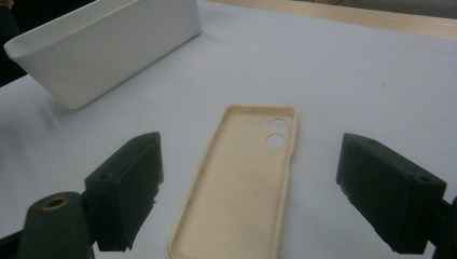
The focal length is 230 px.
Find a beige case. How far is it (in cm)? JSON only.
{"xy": [229, 223], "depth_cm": 18.5}
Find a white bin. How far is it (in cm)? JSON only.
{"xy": [83, 52], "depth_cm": 30.7}
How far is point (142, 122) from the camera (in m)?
0.29
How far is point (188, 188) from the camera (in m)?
0.21
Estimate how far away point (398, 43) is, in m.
0.29
